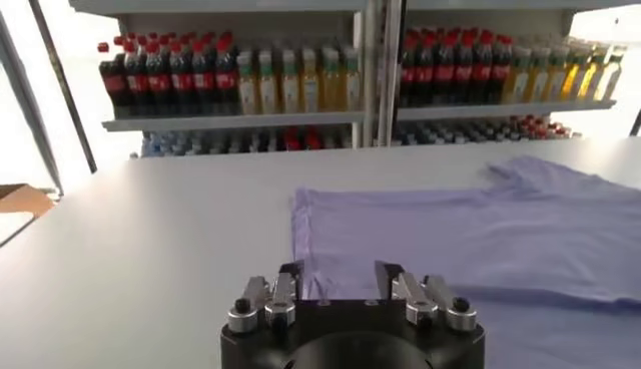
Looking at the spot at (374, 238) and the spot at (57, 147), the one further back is the spot at (57, 147).
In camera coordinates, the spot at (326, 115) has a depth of 114.9 centimetres.
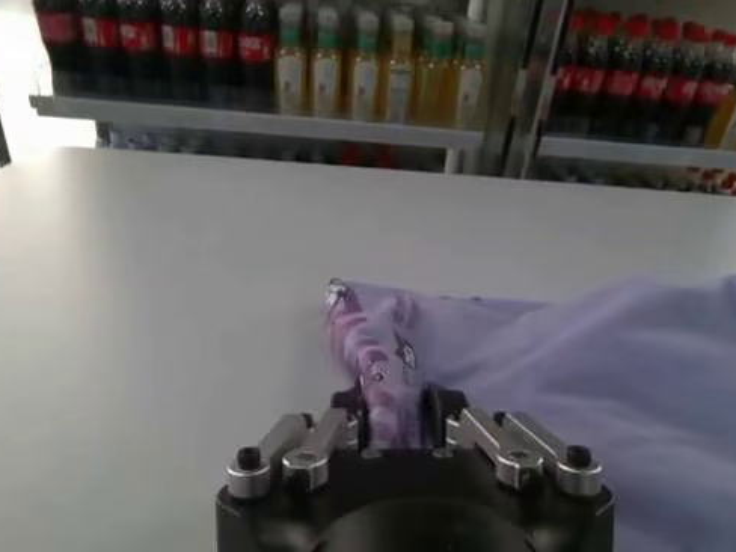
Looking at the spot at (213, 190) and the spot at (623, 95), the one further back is the spot at (623, 95).
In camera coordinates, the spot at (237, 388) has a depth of 24.1 centimetres.
